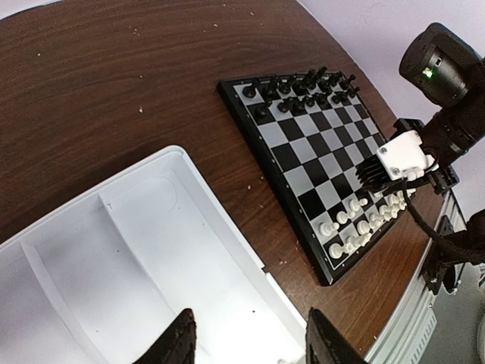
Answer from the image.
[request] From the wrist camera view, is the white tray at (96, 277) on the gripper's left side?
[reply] yep
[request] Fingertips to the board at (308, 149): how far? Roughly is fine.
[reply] 26 centimetres
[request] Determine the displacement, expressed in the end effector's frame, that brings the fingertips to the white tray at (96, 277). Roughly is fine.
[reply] 13 centimetres left, 6 centimetres down, 7 centimetres forward
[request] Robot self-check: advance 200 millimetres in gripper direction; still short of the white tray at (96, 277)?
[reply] nope
